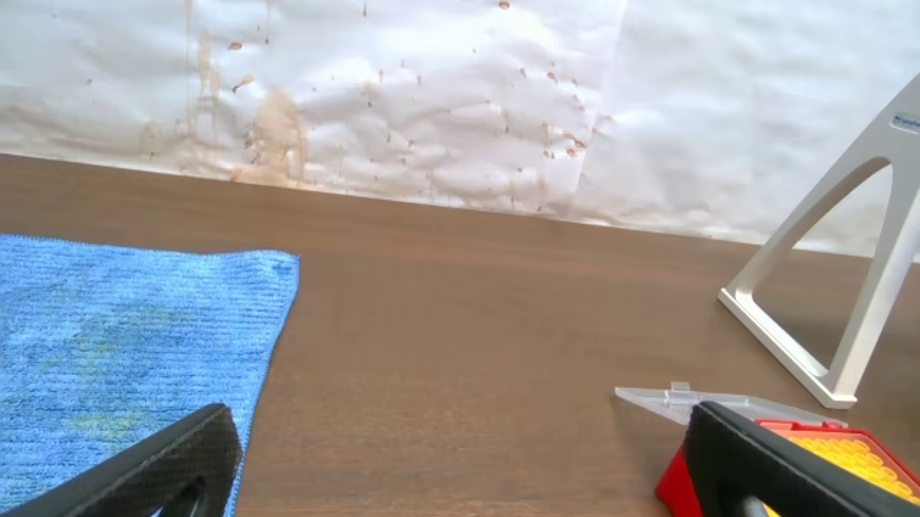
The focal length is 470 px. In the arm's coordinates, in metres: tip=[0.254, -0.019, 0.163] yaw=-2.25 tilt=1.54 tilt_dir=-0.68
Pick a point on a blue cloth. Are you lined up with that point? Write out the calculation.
Blue cloth: at (141, 328)
Spot straight below the gripper: below the picture
Error right in the picture ≈ -0.217 m
Error up in the picture ≈ 0.195 m
Picture right, in the arm's axes = (cos(yaw), sin(yaw)) = (cos(-2.25), sin(-2.25)) = (-0.628, -0.778)
Picture up, in the arm's axes = (-sin(yaw), cos(yaw)) = (0.778, -0.628)
Move = error right × picture right + error up × picture up = -0.217 × (-0.628, -0.778) + 0.195 × (0.778, -0.628) = (0.288, 0.046) m
Goal = tip + move = (0.254, -0.019) + (0.288, 0.046) = (0.542, 0.027) m
Distance to move = √(0.288² + 0.046²) = 0.292 m
Lined up (within 0.02 m)? 0.292 ≥ 0.02, so no
